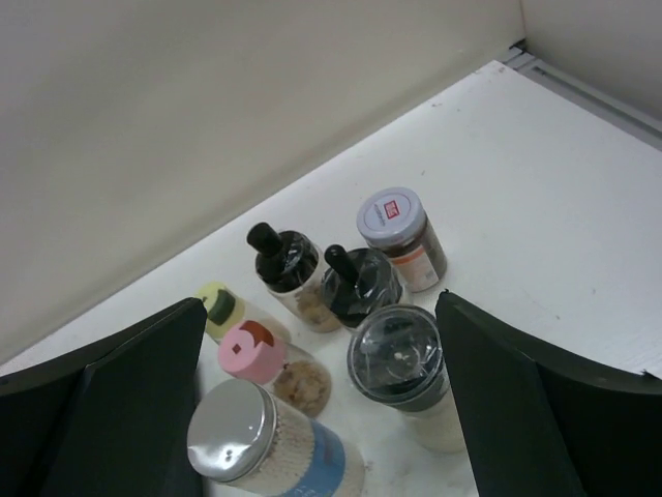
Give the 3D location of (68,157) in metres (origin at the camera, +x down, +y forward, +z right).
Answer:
(-0.124, 0.530, -0.348)

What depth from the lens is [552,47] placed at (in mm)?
543

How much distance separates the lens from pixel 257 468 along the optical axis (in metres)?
0.230

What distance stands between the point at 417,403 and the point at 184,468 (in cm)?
30.4

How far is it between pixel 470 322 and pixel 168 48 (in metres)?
0.504

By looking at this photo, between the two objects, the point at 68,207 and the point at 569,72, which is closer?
the point at 569,72

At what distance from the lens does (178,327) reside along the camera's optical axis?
0.124 meters

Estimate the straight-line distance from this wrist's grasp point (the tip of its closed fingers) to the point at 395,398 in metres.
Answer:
0.107

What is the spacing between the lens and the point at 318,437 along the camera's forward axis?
11.15 inches

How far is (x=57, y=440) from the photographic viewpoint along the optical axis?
7.0 cm

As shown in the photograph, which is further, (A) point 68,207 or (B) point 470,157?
(A) point 68,207

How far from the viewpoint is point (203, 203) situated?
2.083 feet

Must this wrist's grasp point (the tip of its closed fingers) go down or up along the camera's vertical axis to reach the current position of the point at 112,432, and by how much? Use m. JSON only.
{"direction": "down", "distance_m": 0.020}

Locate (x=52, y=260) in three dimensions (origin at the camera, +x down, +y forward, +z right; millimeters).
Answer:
(13, 628, -438)

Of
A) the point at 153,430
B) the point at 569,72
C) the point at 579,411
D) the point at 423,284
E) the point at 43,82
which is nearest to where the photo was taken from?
the point at 579,411

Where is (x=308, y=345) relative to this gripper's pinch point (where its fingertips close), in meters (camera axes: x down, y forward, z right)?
(0.081, 0.289, -0.021)

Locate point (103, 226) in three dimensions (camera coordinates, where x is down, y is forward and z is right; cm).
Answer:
(-4.0, 61.4, -34.8)

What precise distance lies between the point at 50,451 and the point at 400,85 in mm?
608

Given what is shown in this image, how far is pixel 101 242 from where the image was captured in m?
0.633

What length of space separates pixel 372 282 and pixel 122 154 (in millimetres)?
426

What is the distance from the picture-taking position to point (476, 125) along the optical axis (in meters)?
0.523

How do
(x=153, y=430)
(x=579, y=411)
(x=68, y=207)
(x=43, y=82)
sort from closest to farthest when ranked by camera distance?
1. (x=579, y=411)
2. (x=153, y=430)
3. (x=43, y=82)
4. (x=68, y=207)

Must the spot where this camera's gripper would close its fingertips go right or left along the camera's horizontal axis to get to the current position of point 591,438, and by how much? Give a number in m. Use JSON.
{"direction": "right", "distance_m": 0.043}

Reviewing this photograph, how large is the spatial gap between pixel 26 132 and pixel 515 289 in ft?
1.926

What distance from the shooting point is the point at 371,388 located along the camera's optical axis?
0.771 ft

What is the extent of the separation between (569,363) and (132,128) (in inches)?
22.58
